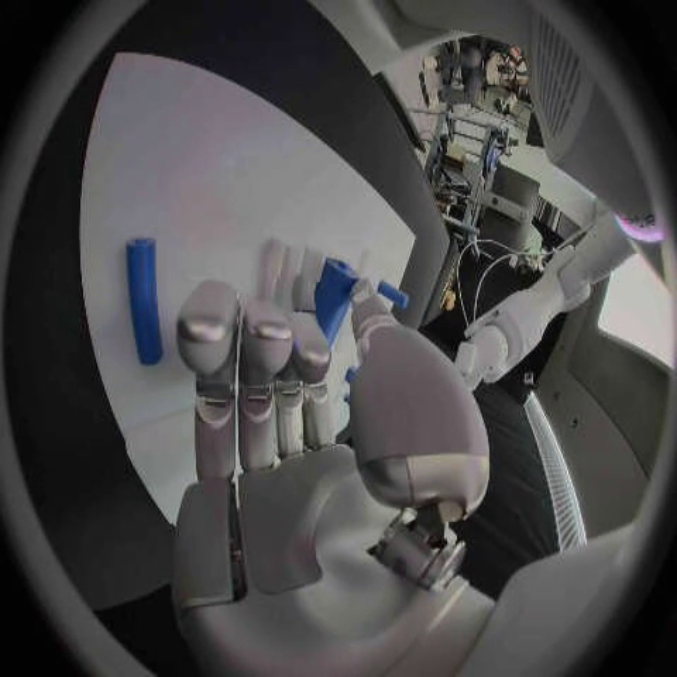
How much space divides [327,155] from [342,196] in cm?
3.3

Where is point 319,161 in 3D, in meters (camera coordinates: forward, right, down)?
(0.115, -0.010, -0.103)

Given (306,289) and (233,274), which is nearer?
(233,274)

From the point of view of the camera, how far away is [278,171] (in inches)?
3.87

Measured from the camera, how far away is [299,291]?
6.16 inches

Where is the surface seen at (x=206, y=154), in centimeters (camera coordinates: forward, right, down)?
(6.5, -6.4, -7.4)

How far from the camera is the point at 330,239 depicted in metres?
0.157

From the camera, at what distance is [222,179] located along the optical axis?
3.05 inches

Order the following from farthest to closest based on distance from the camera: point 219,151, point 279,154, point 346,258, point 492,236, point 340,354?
point 492,236
point 340,354
point 346,258
point 279,154
point 219,151

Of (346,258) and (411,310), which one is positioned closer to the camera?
(346,258)

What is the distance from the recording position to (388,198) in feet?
0.649

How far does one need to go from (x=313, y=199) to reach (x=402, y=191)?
0.157 metres

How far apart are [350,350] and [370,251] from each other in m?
0.117

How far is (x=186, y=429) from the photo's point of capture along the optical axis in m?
0.120

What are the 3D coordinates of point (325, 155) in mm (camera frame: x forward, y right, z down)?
(116, -6, -108)

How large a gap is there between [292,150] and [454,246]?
4.868 ft

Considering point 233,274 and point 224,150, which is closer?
point 224,150

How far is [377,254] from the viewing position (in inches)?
8.87

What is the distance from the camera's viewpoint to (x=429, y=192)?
27.7cm

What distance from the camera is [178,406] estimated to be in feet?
0.355

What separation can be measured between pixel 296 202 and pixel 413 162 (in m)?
0.198

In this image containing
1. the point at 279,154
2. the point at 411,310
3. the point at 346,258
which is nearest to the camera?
the point at 279,154

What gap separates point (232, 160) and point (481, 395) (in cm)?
262.0
